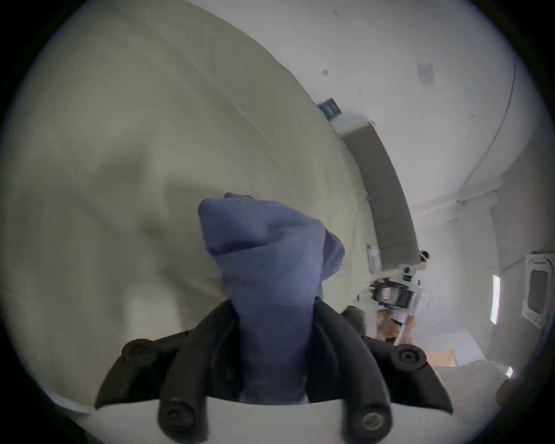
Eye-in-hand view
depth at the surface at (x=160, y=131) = 11.8cm
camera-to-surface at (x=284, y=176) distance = 27.6cm
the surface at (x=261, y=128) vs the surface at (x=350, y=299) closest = the surface at (x=261, y=128)
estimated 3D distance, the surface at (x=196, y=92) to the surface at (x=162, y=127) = 8.7cm
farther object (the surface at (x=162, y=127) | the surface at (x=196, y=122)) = the surface at (x=196, y=122)
